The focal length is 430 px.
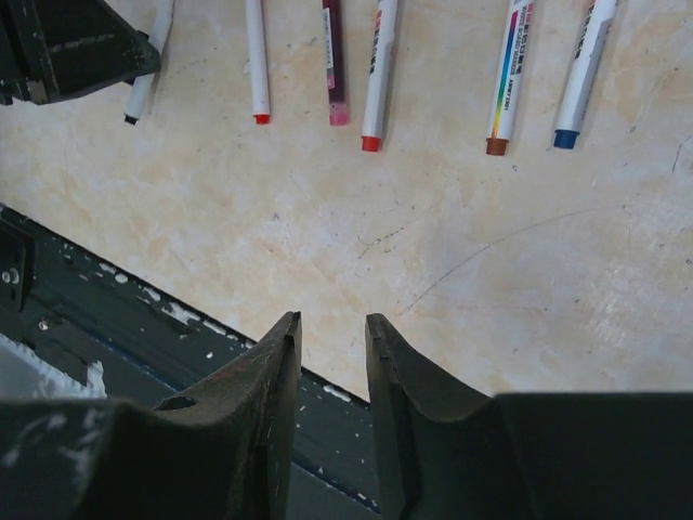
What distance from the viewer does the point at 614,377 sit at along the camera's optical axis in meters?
0.205

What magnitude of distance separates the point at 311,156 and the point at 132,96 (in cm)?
13.4

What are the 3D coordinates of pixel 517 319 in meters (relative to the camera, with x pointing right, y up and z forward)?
(0.088, -0.029, 0.218)

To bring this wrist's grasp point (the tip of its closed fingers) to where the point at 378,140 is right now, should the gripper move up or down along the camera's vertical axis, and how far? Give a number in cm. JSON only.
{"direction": "up", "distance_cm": 8.5}

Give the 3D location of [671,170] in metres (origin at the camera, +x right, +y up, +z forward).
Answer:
(0.142, 0.040, 0.183)

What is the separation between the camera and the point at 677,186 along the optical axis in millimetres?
183

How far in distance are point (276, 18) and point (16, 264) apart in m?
0.301

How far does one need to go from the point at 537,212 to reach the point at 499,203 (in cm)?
1.8

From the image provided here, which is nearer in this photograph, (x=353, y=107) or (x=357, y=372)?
(x=353, y=107)

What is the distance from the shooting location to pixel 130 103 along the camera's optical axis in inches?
11.01

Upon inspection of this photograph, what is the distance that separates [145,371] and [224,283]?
0.105m

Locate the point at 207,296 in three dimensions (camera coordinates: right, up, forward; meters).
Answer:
(-0.097, -0.023, 0.294)

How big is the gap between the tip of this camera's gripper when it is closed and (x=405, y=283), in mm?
97

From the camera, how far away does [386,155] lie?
230 millimetres

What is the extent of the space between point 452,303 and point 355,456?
118mm

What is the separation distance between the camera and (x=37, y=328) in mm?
364

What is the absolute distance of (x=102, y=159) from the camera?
0.311 meters

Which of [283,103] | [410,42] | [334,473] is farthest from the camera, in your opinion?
[334,473]

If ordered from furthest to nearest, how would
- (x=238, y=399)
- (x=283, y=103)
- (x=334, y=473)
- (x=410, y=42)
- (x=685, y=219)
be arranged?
1. (x=334, y=473)
2. (x=283, y=103)
3. (x=410, y=42)
4. (x=685, y=219)
5. (x=238, y=399)

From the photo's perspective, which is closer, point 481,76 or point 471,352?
point 481,76

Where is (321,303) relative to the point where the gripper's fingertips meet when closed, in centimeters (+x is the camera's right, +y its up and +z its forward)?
(-1.2, -0.5, 11.2)

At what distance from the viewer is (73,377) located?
0.356 metres

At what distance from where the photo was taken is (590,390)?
21.0 centimetres

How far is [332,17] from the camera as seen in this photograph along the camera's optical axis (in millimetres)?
219

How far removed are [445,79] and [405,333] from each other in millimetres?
137

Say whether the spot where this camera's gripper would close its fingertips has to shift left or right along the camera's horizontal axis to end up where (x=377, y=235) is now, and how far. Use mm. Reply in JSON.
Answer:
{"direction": "right", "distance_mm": 21}

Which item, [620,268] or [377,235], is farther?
[377,235]
